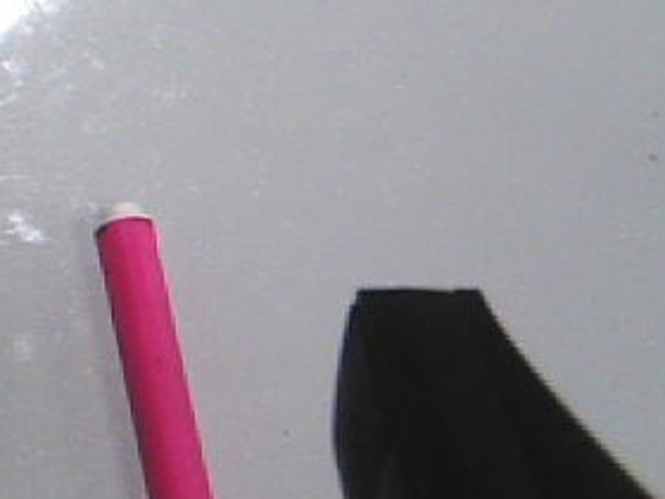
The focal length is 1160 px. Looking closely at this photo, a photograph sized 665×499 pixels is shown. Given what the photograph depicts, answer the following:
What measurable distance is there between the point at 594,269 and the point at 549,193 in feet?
0.075

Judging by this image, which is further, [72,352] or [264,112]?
[264,112]

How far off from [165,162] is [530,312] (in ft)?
0.342

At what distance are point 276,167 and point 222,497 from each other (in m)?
0.088

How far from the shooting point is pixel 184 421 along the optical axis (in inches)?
11.57

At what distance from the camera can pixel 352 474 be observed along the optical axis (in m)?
0.109

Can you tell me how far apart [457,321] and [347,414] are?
0.043 ft

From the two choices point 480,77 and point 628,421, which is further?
point 480,77

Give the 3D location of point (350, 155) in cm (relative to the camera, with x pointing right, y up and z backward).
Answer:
(0.5, 2.6, -32.7)

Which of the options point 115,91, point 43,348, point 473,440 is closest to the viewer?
point 473,440

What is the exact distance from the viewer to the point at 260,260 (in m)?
0.316

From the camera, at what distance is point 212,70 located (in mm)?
329

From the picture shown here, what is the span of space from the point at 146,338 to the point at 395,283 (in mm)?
69

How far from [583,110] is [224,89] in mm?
101

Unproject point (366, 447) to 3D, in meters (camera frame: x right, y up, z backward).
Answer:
(0.003, -0.017, -0.103)

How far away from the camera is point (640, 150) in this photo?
0.337 meters

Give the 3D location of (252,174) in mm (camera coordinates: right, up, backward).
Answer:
(-22, 20, -322)

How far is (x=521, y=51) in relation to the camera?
1.121ft

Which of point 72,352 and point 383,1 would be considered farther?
point 383,1

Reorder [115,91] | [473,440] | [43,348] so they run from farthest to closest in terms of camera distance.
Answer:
[115,91]
[43,348]
[473,440]

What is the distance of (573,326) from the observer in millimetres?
321

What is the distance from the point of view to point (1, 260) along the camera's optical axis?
307 millimetres

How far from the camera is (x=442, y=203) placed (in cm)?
32.6
